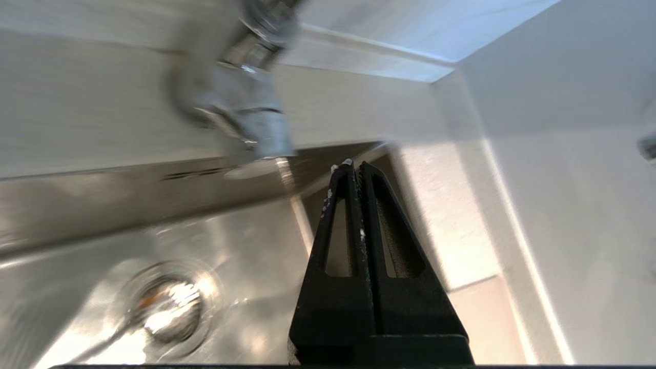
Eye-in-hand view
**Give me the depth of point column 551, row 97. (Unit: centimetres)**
Approx. 45.4 centimetres

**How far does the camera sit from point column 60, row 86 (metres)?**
Approx. 0.232 metres

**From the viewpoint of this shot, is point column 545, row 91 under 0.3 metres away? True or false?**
False

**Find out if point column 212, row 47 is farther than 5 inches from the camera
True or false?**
True

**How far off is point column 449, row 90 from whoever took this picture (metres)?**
Approx. 0.546 metres

